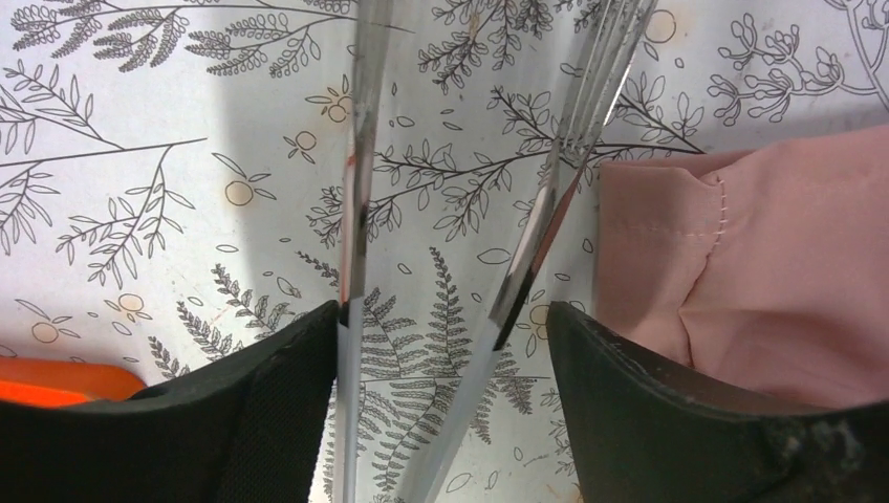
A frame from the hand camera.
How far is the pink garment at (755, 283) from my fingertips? 9.7 centimetres
